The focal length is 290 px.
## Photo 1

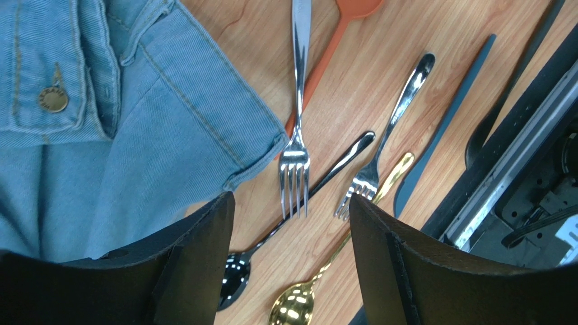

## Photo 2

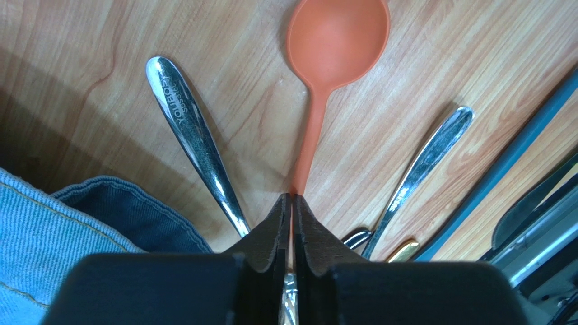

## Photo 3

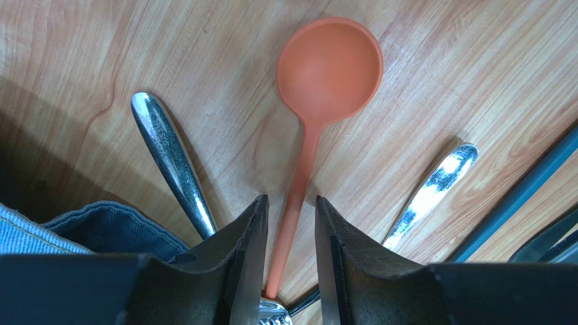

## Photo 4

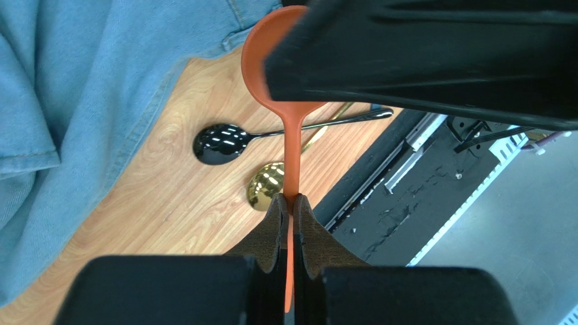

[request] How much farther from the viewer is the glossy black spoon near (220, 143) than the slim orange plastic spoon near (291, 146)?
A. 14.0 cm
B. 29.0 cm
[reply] A. 14.0 cm
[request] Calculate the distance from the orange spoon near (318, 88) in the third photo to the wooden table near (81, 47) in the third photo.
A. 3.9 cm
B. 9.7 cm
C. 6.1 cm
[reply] B. 9.7 cm
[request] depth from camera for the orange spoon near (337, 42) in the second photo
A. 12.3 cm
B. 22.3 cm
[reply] A. 12.3 cm
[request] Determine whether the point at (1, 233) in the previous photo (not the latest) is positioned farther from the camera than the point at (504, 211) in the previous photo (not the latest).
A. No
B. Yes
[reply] A. No
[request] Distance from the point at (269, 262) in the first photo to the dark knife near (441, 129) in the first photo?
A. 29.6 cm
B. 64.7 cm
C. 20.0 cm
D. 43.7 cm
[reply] C. 20.0 cm
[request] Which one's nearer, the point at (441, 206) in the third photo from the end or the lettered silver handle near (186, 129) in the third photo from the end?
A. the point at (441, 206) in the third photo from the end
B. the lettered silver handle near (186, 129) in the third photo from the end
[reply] B. the lettered silver handle near (186, 129) in the third photo from the end
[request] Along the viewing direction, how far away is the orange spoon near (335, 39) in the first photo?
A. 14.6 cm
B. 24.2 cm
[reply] B. 24.2 cm
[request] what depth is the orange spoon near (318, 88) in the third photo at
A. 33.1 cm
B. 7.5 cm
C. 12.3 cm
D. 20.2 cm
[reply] C. 12.3 cm
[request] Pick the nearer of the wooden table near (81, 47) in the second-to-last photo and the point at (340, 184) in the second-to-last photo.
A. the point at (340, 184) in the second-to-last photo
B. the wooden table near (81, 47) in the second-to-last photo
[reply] B. the wooden table near (81, 47) in the second-to-last photo
